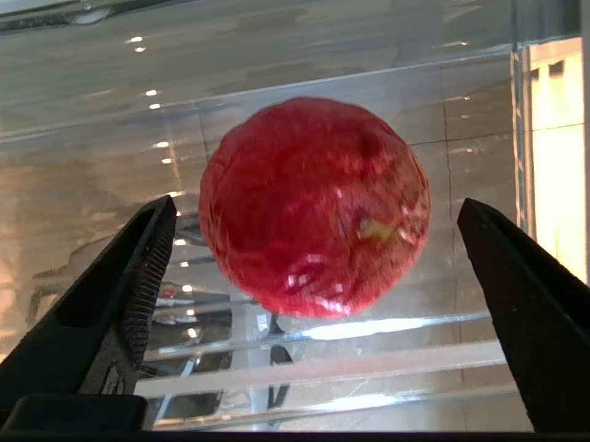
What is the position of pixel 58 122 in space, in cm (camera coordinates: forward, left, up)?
(24.0, 14.6, 6.1)

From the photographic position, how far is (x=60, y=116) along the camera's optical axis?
0.785 ft

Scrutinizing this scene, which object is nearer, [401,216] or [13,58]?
[401,216]

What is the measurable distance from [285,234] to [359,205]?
2.2cm

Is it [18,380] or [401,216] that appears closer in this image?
[18,380]

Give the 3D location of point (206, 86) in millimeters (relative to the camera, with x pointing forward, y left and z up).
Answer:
(237, 53, 81)

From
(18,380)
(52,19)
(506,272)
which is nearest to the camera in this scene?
(18,380)

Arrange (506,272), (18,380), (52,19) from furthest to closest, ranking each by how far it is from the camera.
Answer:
1. (52,19)
2. (506,272)
3. (18,380)

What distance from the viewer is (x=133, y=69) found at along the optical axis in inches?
9.23

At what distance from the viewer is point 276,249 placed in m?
0.110

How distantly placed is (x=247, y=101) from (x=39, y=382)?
0.203 meters

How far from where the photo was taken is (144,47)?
23.2 cm

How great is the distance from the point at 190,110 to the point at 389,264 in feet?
0.559

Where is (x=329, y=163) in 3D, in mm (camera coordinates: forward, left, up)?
(108, -9, 16)

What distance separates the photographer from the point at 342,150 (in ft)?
0.356

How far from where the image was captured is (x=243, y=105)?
23.9 cm

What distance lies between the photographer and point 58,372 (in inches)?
2.50

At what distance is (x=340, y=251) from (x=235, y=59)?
0.168m

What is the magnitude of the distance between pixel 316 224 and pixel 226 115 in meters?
0.153

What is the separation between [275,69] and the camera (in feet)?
0.773

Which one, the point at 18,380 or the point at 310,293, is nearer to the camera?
the point at 18,380

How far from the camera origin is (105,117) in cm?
24.0

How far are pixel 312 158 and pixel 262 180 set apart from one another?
0.015 meters
